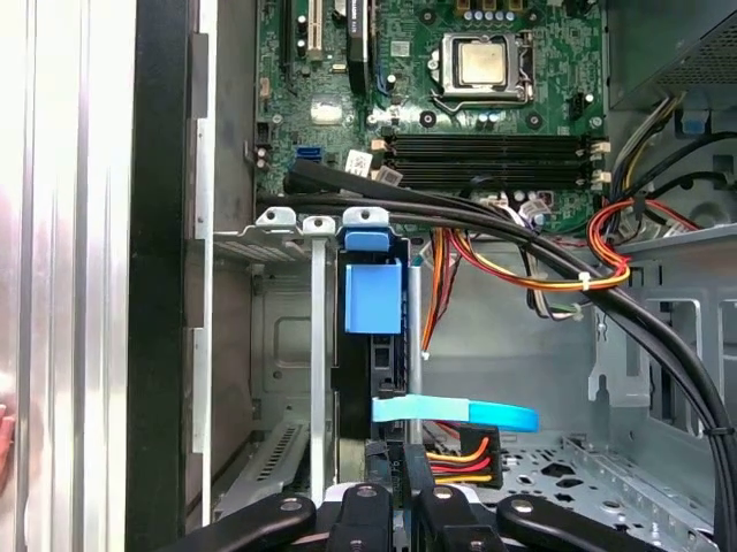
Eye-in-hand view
What's the depth of point (306, 206) in this frame? No need to be exact. Answer in a sentence. -> I'd say 257 mm.
Point (137, 153): more than 91 mm from the lens or not? Write 1 for yes and 0 for no. -> 1
Range to point (308, 237)? No need to be exact. Tell me briefly. -> About 179 mm.
Are the camera and point (242, 142) separated by more than 130 mm? Write 1 for yes and 0 for no. -> 1
For this image, is point (585, 418) less than 200 mm away from the camera? Write 1 for yes and 0 for no. -> 0
What depth does the camera see point (682, 182) at? No need to be exact. Tell me briefly. -> Somewhere near 325 mm.
Need depth of point (95, 427) from the camera. No need to be exact. Answer in a sentence. -> That's 326 mm.
I want to know how far point (95, 427) is from point (585, 418). No need to be exact. Tell me briefly. -> 355 mm
